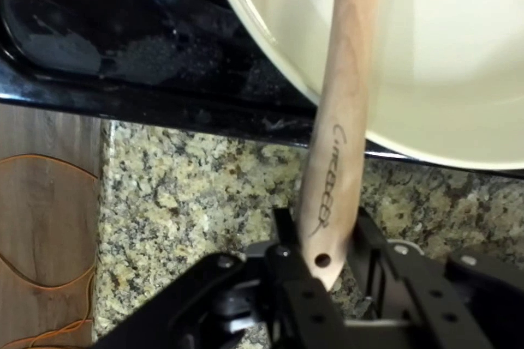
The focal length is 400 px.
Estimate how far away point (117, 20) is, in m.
0.21
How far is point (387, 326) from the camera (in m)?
0.10
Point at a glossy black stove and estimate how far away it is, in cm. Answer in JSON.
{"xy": [150, 61], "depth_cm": 21.5}
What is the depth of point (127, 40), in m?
0.21
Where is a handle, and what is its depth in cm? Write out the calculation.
Location: (330, 190)
Endpoints: (312, 137), (364, 147)
Apparent span = √((364 − 312)² + (147 − 137)²) = 53 px
True span ≈ 2.0 cm
Depth = focal length × true span ÷ apparent span = 400 × 2.0 ÷ 53 = 15.1 cm
